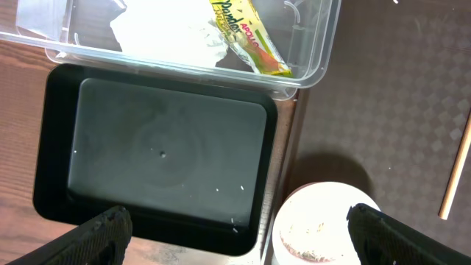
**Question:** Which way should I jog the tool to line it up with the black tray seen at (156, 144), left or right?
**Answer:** left

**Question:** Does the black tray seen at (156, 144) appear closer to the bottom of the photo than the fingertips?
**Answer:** no

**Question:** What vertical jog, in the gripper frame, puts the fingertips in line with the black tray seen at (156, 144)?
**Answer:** down by 78 mm

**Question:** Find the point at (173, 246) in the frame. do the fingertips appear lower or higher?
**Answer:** higher

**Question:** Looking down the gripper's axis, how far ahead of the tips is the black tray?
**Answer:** approx. 201 mm

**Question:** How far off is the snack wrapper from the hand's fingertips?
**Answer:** approx. 239 mm

